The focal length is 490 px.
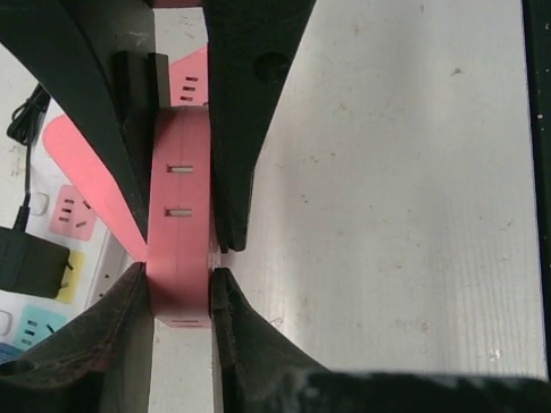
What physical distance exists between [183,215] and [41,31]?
2.34 inches

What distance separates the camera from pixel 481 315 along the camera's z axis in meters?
0.290

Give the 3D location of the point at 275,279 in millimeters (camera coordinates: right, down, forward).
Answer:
(-1, 46, 311)

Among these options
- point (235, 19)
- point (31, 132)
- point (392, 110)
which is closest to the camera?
point (235, 19)

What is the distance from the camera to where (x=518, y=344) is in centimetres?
28.4

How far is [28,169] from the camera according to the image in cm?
31.4

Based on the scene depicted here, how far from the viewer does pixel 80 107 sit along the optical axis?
4.38 inches

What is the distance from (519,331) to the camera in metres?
0.285

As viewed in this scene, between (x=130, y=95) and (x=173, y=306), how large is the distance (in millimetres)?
55

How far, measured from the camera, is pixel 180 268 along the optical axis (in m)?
0.127

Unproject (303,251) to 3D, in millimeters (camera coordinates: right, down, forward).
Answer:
(16, 28, 313)

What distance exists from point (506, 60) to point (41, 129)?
32.4 centimetres

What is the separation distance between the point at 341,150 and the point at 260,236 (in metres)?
0.075

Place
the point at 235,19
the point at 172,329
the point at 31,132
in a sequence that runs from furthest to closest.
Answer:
the point at 31,132 > the point at 172,329 > the point at 235,19

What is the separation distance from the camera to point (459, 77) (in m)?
0.324

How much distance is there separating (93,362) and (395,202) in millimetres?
260

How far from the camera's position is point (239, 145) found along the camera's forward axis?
0.414 feet

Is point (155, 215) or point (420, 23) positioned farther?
point (420, 23)

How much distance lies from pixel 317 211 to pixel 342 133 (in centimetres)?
5.4

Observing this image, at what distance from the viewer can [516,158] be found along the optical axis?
0.308 meters

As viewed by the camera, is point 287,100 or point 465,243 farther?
point 287,100

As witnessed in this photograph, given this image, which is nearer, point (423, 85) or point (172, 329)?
point (172, 329)

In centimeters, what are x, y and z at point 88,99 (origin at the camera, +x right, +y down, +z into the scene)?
(-4.3, -2.5, 10.9)
